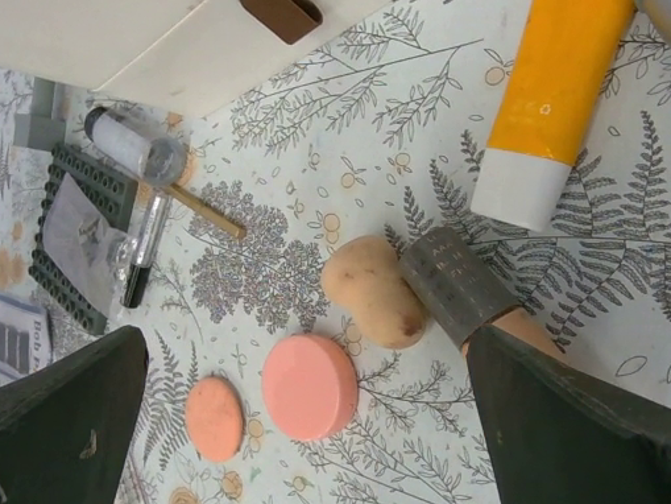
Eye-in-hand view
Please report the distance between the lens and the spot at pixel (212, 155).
14.6 inches
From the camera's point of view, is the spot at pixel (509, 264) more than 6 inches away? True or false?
true
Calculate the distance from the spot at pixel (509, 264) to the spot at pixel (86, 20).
8.6 inches
